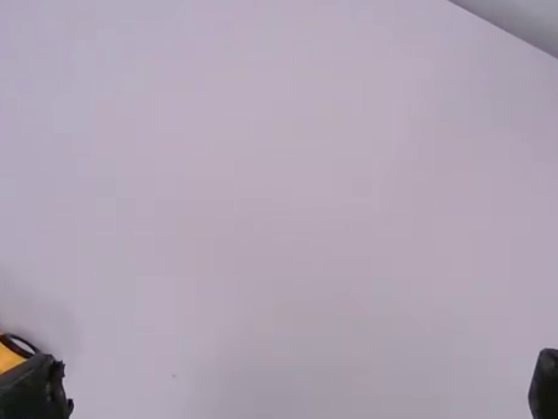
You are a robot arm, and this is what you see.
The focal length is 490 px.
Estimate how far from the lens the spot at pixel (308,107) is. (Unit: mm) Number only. 361
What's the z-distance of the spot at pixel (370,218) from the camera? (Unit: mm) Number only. 338
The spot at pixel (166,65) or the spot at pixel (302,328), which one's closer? spot at pixel (302,328)
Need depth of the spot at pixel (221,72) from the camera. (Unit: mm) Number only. 365
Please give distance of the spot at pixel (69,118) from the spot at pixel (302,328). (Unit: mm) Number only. 219
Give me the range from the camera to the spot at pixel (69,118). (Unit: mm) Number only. 346
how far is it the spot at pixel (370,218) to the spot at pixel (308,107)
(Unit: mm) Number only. 95
